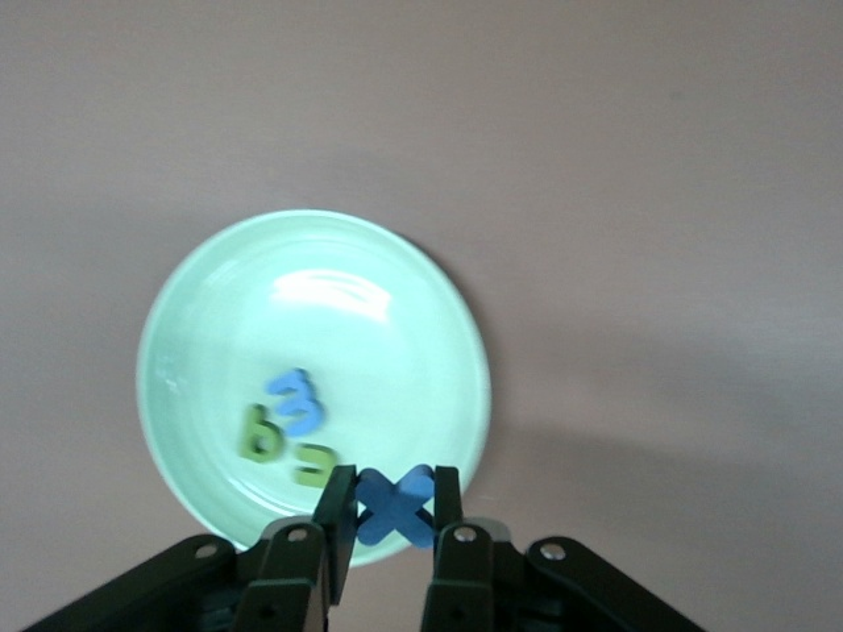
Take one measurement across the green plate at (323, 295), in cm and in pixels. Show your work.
Actual size ≈ 19.8 cm
Edge pixels: (140, 413), (472, 319)
Size in pixels = √((472 - 140)² + (413 - 319)²) = 345 px
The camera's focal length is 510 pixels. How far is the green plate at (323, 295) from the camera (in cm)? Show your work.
Depth = focal length · actual size / size in pixels = 510 · 19.8 / 345 = 29.3 cm
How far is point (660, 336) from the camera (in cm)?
27.6
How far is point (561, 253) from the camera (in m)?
0.281
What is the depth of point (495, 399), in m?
0.290
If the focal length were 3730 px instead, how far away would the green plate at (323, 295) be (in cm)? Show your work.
Depth = focal length · actual size / size in pixels = 3730 · 19.8 / 345 = 214.1 cm
